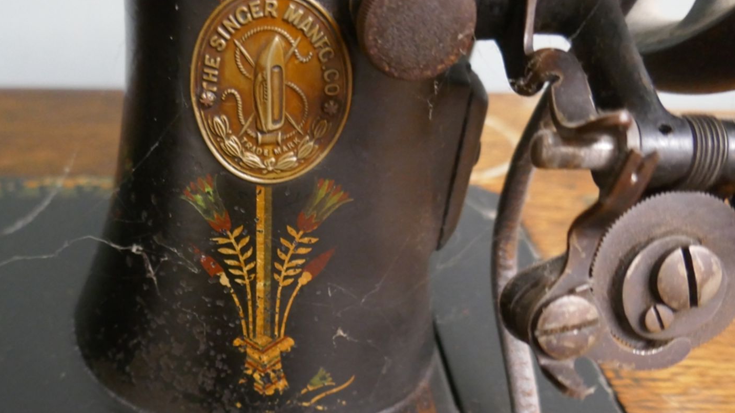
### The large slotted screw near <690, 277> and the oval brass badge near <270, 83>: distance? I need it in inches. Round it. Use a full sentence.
The Euclidean distance from the large slotted screw near <690, 277> to the oval brass badge near <270, 83> measures 4 in.

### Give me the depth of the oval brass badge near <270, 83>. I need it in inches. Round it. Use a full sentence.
Measured from the camera, the oval brass badge near <270, 83> is 9 in away.

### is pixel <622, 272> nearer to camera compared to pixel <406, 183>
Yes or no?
yes

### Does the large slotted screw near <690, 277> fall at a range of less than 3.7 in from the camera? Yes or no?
no

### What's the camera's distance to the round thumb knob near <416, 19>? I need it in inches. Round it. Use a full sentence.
The distance from the camera to the round thumb knob near <416, 19> is 8 in.

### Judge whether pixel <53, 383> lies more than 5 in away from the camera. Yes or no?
yes

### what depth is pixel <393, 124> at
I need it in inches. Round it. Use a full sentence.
From the viewpoint of this photo, pixel <393, 124> is 10 in away.

